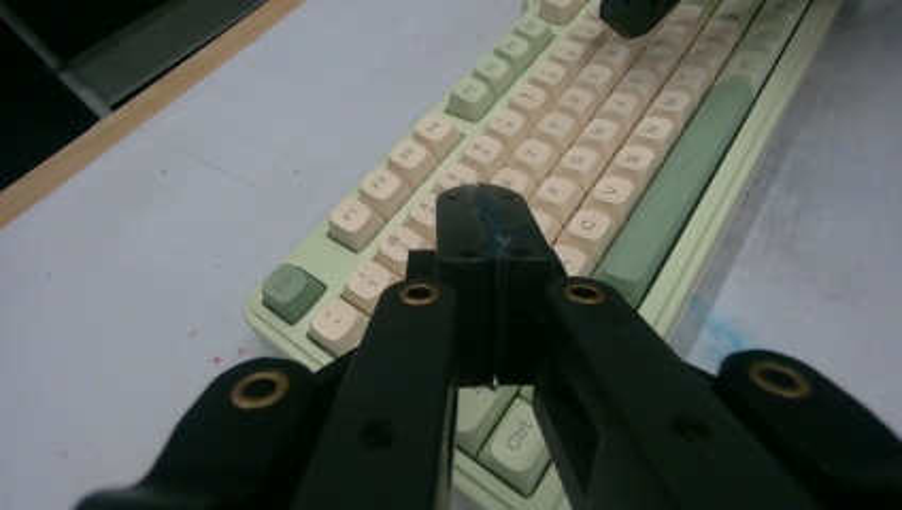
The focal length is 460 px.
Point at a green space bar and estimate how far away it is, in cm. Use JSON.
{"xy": [641, 249], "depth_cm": 16.2}
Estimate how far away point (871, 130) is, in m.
0.20
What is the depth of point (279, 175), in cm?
27.8
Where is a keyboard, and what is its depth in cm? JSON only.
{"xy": [592, 120], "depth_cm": 20.1}
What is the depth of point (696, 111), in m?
0.20
